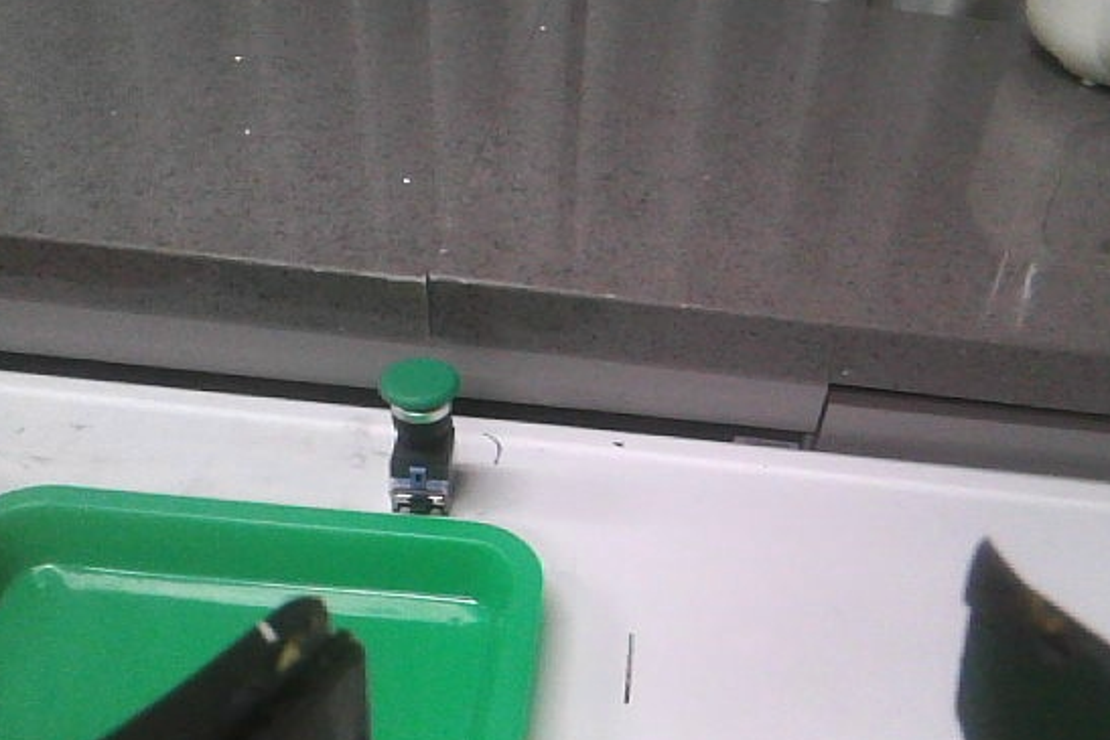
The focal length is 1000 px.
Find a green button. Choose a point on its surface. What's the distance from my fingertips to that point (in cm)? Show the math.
Where the fingertips would meet: at (660, 662), depth ~ 11.7 cm
Green button: at (423, 382), depth ~ 48.3 cm
Forward = object depth - fingertip depth = 48.3 - 11.7 = 36.6 cm
Right of the fingertips ~ -10.5 cm
Down from the fingertips ~ -3.5 cm
Distance = sqrt(forward**2 + right**2 + down**2) = sqrt(36.6**2 + (-10.5)**2 + (-3.5)**2) = 38.2 cm
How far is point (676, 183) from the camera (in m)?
0.650
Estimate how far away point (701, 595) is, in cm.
48.8
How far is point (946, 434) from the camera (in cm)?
58.3
